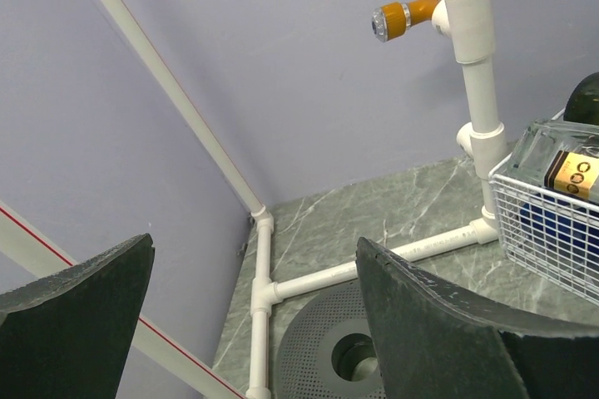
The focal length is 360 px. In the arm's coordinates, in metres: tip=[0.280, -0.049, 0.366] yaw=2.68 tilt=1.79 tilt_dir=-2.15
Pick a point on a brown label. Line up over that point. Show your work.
Brown label: at (574, 170)
Going straight down, the gripper lands: below the picture
Offset right in the picture ≈ 0.220 m
Offset up in the picture ≈ 0.162 m
Picture right, in the arm's axes = (cos(yaw), sin(yaw)) = (cos(2.68), sin(2.68)) = (-0.895, 0.445)
Picture up, in the arm's axes = (-sin(yaw), cos(yaw)) = (-0.445, -0.895)
Move = offset right × picture right + offset up × picture up = 0.220 × (-0.895, 0.445) + 0.162 × (-0.445, -0.895) = (-0.269, -0.047) m
Goal = tip + move = (0.280, -0.049) + (-0.269, -0.047) = (0.011, -0.096) m
Distance to move = √((-0.269)² + (-0.047)²) = 0.273 m
Lined up before the move (within 0.02 m)? 0.273 ≥ 0.02, so no
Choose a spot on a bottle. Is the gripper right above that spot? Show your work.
Bottle: at (594, 105)
Going straight down, the gripper lands: below the picture
Offset right in the picture ≈ 0.282 m
Offset up in the picture ≈ 0.235 m
Picture right, in the arm's axes = (cos(yaw), sin(yaw)) = (cos(2.68), sin(2.68)) = (-0.895, 0.445)
Picture up, in the arm's axes = (-sin(yaw), cos(yaw)) = (-0.445, -0.895)
Move = offset right × picture right + offset up × picture up = 0.282 × (-0.895, 0.445) + 0.235 × (-0.445, -0.895) = (-0.357, -0.085) m
Goal = tip + move = (0.280, -0.049) + (-0.357, -0.085) = (-0.077, -0.134) m
Distance to move = √((-0.357)² + (-0.085)²) = 0.367 m
Lined up (within 0.02 m)? 0.367 ≥ 0.02, so no
